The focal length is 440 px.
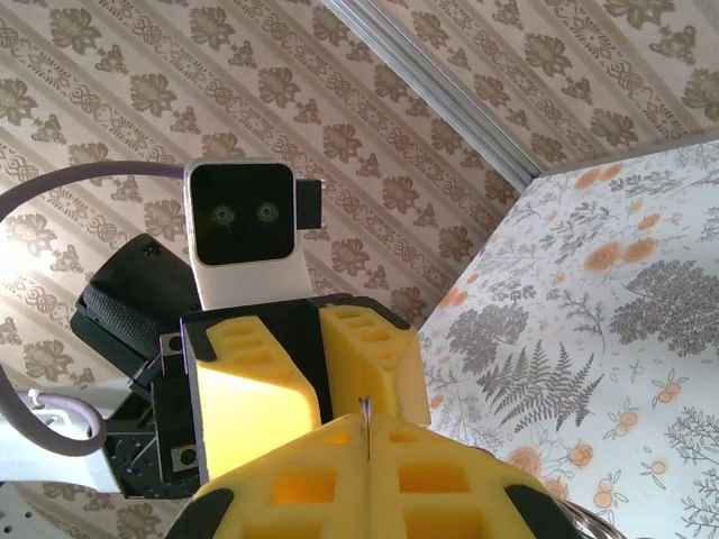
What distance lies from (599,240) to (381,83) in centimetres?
45.9

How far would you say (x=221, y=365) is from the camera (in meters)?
0.121

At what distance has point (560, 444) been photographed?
0.355 m

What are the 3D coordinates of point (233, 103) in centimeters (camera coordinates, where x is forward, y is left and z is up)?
(70.9, 21.1, 26.8)

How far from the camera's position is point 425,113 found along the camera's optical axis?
0.778 metres

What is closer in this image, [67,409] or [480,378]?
[67,409]

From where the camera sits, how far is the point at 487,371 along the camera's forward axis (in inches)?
19.74

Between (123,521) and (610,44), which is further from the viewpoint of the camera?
(123,521)

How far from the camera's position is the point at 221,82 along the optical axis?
2.304 ft

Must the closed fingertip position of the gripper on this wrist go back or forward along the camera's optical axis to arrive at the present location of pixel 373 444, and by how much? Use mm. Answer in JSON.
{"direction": "back", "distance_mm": 17}

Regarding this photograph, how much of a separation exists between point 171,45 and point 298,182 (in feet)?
2.117

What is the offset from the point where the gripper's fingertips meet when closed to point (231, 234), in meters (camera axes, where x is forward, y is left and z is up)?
(0.088, 0.055, 0.050)

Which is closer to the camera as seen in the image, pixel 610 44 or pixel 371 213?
pixel 610 44

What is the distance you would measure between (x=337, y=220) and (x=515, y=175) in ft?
1.111

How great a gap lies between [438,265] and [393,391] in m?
0.699

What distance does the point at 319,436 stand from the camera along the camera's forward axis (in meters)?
0.080

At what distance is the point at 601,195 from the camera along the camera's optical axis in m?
0.546

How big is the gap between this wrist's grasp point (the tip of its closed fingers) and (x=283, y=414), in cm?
2.7

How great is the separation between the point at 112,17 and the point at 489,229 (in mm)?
709

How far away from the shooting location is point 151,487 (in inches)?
10.61

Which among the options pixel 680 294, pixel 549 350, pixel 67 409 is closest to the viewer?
pixel 67 409

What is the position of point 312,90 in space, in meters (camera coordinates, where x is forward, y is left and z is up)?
(0.734, 0.084, 0.300)

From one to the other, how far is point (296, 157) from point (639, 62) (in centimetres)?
49.3

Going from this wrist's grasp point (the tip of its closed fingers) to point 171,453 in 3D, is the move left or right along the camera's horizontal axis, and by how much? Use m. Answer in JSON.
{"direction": "left", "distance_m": 0.078}

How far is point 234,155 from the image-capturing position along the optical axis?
0.714 m

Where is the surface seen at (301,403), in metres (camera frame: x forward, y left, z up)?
(0.108, 0.015, -0.033)

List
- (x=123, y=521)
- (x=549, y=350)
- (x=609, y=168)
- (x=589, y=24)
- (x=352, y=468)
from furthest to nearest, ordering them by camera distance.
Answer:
(x=123, y=521), (x=609, y=168), (x=589, y=24), (x=549, y=350), (x=352, y=468)
